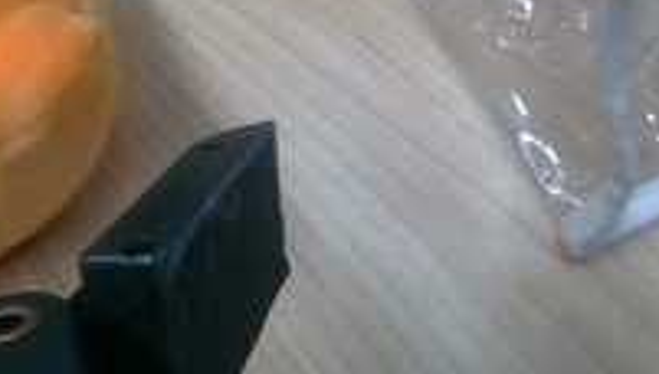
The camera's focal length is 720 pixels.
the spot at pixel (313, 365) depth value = 17.8 centimeters
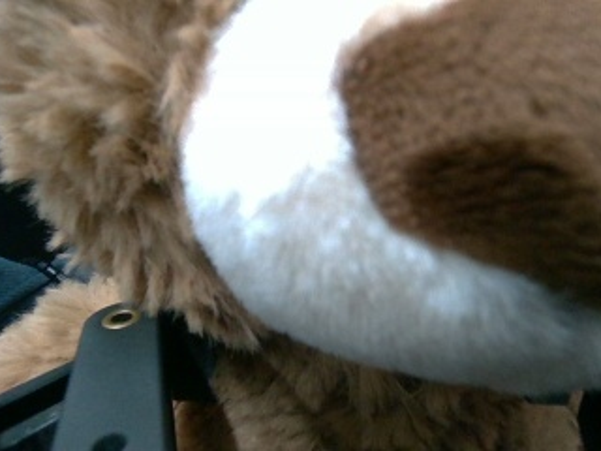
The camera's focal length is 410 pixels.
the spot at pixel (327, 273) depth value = 6.1 centimeters
